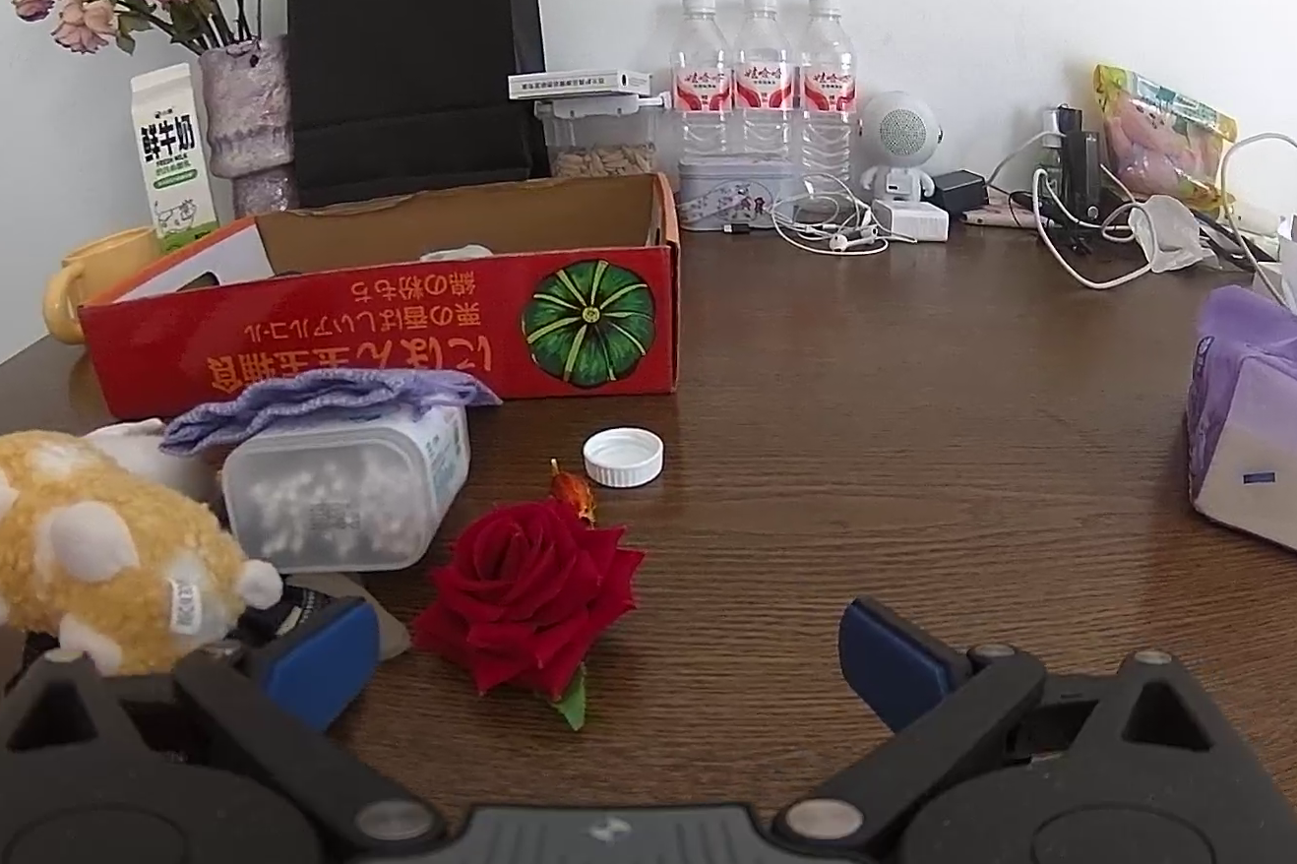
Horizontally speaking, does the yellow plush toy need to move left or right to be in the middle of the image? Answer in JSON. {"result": "right"}
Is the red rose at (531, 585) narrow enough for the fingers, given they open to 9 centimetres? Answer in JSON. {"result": true}
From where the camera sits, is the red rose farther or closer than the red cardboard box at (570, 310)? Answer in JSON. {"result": "closer"}
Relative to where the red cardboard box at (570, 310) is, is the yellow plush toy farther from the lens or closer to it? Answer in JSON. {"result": "closer"}
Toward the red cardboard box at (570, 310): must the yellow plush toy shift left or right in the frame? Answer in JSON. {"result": "right"}
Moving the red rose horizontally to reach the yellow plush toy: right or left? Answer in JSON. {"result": "left"}
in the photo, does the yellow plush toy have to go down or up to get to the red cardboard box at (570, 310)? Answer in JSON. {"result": "up"}
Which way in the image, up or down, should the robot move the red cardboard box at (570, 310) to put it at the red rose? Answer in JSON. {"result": "down"}
